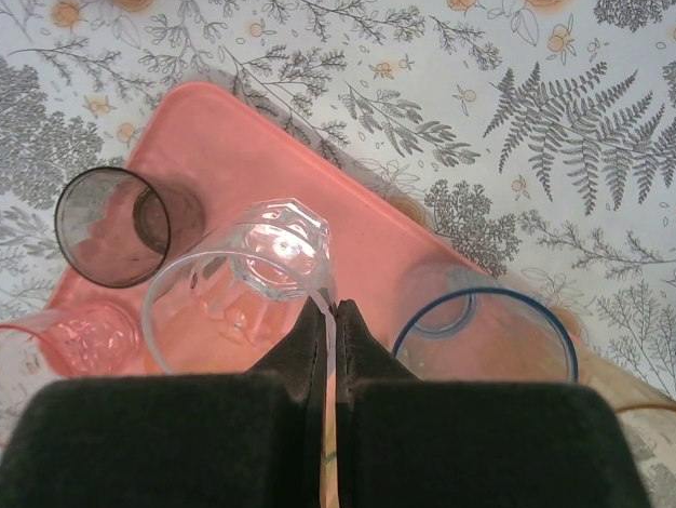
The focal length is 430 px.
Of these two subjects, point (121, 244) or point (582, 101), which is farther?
point (121, 244)

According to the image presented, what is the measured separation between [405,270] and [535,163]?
122 mm

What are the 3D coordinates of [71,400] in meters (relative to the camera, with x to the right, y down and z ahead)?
(-0.022, 0.012, 0.034)

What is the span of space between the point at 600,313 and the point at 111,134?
1.309 feet

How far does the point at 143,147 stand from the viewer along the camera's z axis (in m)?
0.313

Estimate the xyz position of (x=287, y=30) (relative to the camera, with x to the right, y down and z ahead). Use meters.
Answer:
(-0.036, -0.160, 0.303)

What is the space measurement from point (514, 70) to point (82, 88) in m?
0.320

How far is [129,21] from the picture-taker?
1.016 feet

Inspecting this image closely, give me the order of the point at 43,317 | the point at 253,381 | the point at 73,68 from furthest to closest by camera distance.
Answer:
the point at 73,68 > the point at 43,317 > the point at 253,381

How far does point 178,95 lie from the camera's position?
1.009ft

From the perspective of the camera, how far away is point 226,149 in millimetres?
317

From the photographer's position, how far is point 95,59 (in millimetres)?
317

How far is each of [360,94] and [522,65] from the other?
0.115 metres

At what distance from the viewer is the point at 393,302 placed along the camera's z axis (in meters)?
0.327

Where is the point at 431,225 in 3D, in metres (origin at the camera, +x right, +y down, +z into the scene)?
(0.070, -0.021, 0.319)

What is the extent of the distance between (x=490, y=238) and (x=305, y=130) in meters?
0.160

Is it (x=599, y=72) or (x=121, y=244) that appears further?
(x=121, y=244)

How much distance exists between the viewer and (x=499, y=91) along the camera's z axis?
0.299 m

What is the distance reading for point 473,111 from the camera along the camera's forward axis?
303mm

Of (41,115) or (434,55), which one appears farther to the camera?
(41,115)

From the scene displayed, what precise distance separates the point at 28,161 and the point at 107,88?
89mm

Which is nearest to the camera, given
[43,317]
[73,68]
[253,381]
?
[253,381]

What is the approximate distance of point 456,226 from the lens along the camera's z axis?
317 mm
